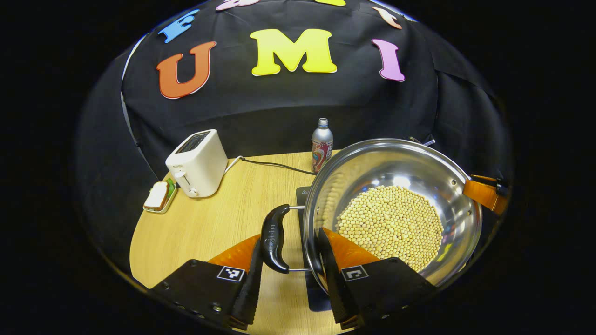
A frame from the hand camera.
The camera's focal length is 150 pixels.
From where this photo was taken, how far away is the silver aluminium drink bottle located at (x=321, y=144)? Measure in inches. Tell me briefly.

About 15.4in.

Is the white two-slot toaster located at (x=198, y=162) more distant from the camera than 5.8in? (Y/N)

Y

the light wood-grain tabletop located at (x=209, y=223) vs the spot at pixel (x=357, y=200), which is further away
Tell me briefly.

Probably the light wood-grain tabletop located at (x=209, y=223).

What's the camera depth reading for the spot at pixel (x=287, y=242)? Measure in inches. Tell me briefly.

Around 11.1in.

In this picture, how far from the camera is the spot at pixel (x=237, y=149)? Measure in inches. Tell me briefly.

Close to 25.0in.

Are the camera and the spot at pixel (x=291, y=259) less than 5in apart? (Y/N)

N

